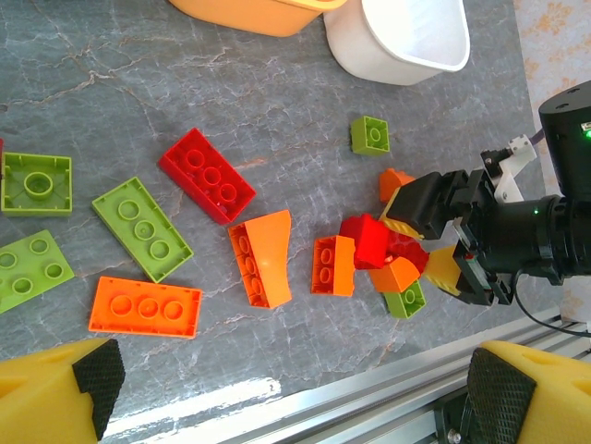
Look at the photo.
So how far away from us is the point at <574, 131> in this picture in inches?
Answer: ~8.0 inches
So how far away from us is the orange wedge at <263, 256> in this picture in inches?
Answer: ~10.0 inches
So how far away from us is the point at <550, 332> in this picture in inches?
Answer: ~21.3 inches
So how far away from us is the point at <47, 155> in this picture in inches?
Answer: ~7.8 inches
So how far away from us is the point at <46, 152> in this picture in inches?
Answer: ~8.6 inches
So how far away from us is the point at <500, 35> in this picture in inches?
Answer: ~23.1 inches
